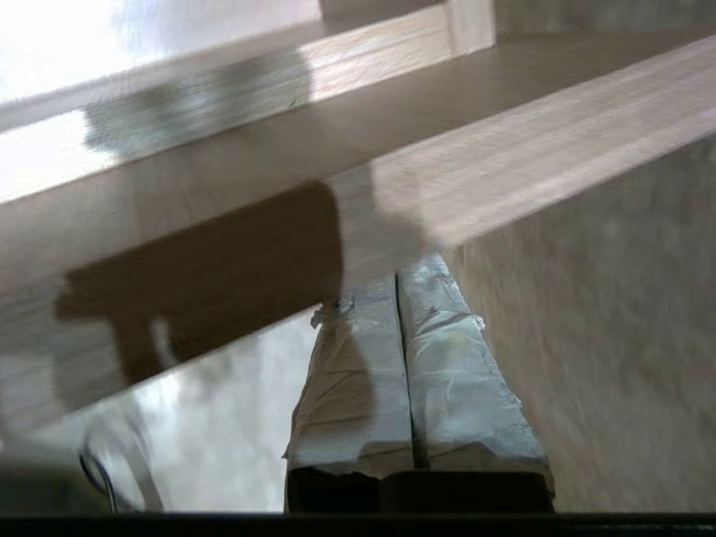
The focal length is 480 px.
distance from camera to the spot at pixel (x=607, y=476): 412 mm
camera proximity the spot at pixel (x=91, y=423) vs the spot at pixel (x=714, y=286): The spot at pixel (x=714, y=286)
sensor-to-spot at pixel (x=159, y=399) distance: 603 mm
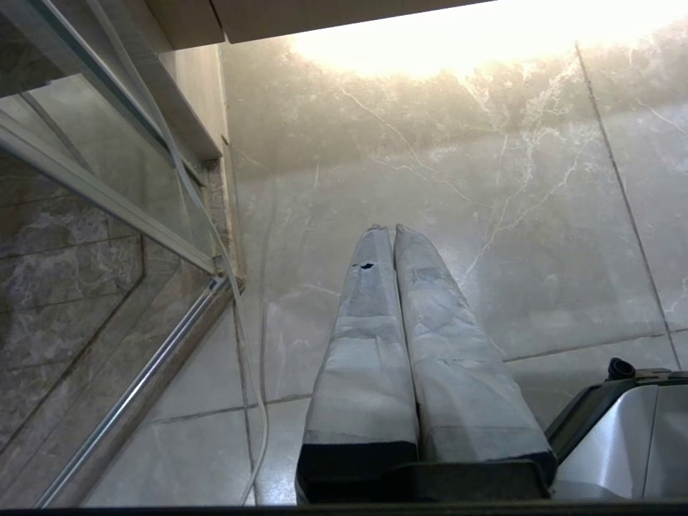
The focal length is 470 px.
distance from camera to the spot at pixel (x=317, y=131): 713 mm
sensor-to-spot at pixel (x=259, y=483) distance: 591 mm
